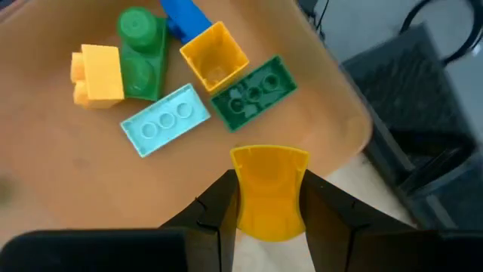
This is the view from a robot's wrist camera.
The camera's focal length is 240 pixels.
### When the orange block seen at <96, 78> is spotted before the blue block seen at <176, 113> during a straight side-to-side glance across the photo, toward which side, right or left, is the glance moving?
right

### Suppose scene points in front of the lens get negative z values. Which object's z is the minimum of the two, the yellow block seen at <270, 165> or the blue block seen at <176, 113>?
the blue block

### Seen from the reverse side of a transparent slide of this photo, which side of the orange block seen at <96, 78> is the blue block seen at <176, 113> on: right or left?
left

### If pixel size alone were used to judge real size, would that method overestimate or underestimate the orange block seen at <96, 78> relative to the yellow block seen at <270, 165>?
underestimate

